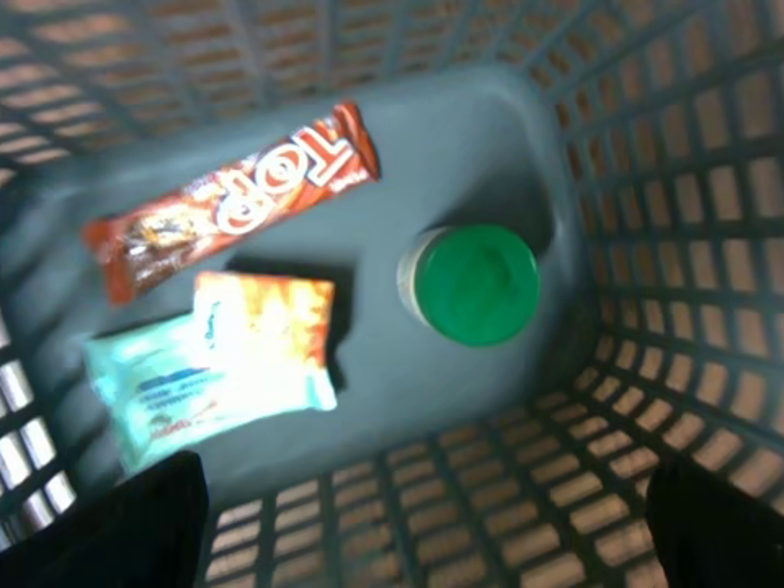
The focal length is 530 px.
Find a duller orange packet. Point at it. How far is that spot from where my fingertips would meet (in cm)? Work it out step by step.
Where the fingertips would meet: at (418, 482), depth ~ 9.5 cm
Duller orange packet: at (146, 244), depth ~ 31.1 cm
Ahead = object depth - fingertip depth = 31.1 - 9.5 = 21.6 cm
Right of the fingertips ~ -16.3 cm
Down from the fingertips ~ -6.3 cm
Distance = sqrt(ahead**2 + right**2 + down**2) = sqrt(21.6**2 + (-16.3)**2 + (-6.3)**2) = 27.8 cm
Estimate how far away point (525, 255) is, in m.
0.290
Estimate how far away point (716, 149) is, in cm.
24.5
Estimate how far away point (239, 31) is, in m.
0.222
